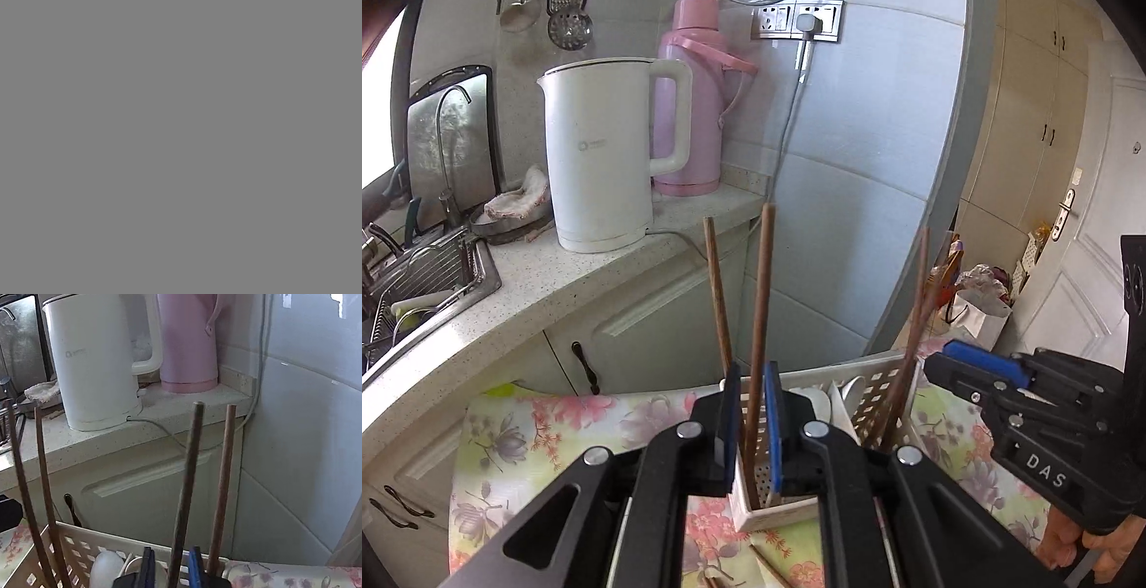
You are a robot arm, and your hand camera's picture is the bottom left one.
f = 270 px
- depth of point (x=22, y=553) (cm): 33.5
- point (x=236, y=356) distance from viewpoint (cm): 57.0
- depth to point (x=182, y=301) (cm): 49.1
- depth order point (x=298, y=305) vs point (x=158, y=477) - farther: point (x=158, y=477)
